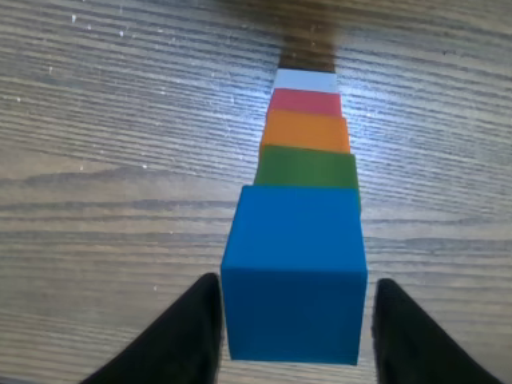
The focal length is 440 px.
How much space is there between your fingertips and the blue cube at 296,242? about 2.0 cm
